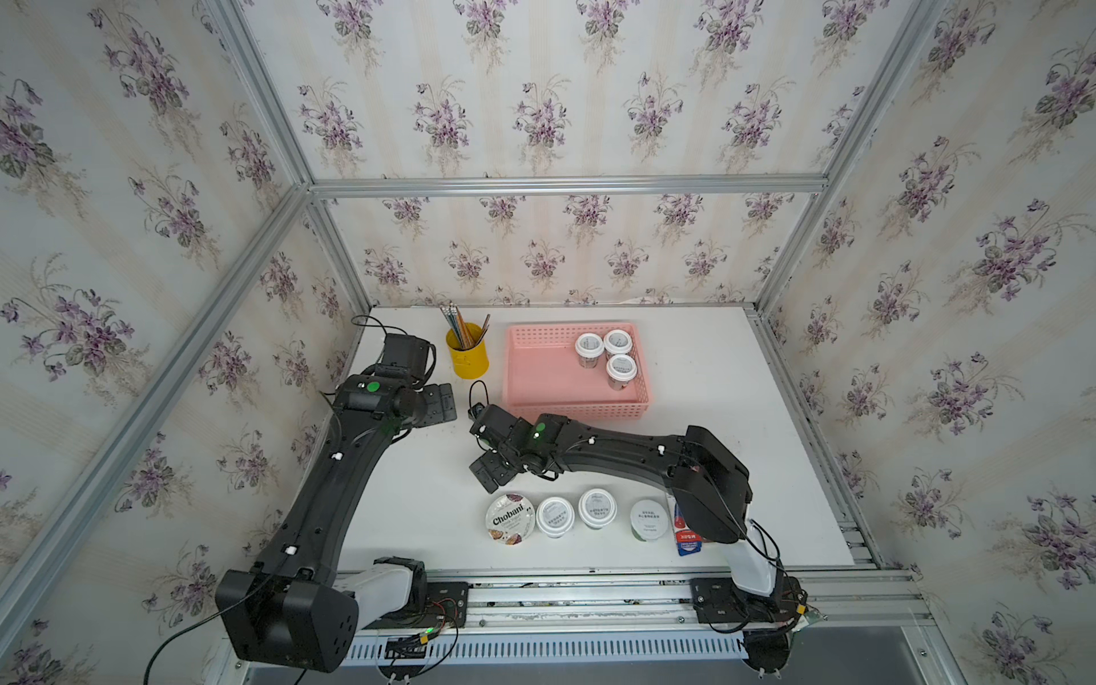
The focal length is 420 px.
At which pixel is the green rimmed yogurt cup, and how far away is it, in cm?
(648, 520), 78.9 cm
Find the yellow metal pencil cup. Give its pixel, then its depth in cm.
(472, 361), 100.2 cm
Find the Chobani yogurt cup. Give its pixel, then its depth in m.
(510, 518), 0.799 m
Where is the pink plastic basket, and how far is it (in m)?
(543, 374), 1.103 m
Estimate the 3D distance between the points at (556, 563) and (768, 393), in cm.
69.4
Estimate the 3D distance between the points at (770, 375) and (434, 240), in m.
0.950
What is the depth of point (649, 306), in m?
1.268
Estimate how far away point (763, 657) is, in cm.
71.0
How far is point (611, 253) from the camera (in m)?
1.148
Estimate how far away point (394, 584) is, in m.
0.599
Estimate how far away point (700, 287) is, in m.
1.240
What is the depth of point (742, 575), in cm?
62.0
